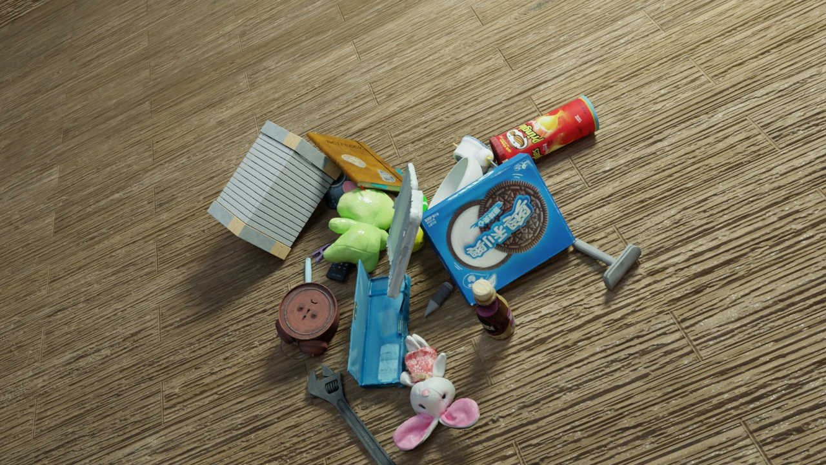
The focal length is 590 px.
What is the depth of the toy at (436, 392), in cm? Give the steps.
Edges: (413, 334), (412, 449)
Actual size ≈ 20.4 cm
Apparent size = √((413 - 412)² + (449 - 334)²) = 115 px
Depth = focal length · actual size / apparent size = 590 · 20.4 / 115 = 104.7 cm
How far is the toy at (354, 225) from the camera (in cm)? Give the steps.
Edges: (368, 189), (351, 263)
Actual size ≈ 16.1 cm
Apparent size = √((368 - 351)² + (263 - 189)²) = 76 px
Depth = focal length · actual size / apparent size = 590 · 16.1 / 76 = 125.0 cm
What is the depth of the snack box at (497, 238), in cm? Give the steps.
Edges: (441, 262), (551, 196)
Actual size ≈ 24.1 cm
Apparent size = √((551 - 441)² + (262 - 196)²) = 128 px
Depth = focal length · actual size / apparent size = 590 · 24.1 / 128 = 111.1 cm
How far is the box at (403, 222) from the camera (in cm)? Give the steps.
Edges: (414, 166), (389, 297)
Actual size ≈ 25.1 cm
Apparent size = √((414 - 389)² + (297 - 166)²) = 133 px
Depth = focal length · actual size / apparent size = 590 · 25.1 / 133 = 111.3 cm
